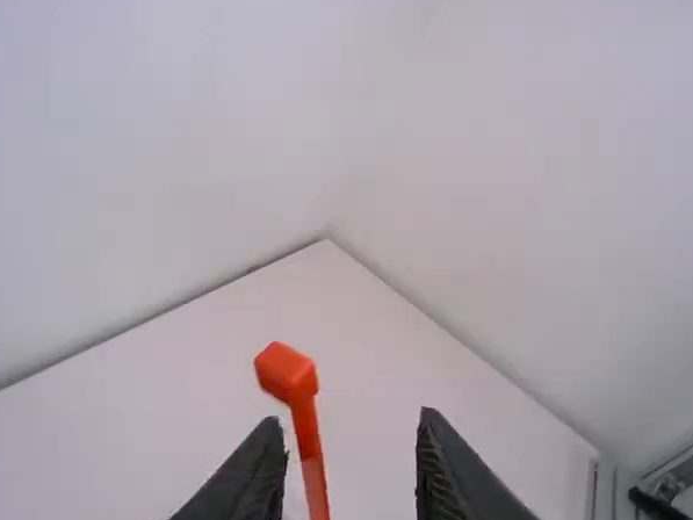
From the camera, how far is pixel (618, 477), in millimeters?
About 753 mm
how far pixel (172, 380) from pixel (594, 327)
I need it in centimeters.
About 68.7 cm
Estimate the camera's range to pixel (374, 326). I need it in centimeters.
About 83.2 cm
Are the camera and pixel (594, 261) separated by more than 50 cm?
Yes
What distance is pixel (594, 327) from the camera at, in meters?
About 0.780 m
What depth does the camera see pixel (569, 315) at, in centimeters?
About 79.6 cm
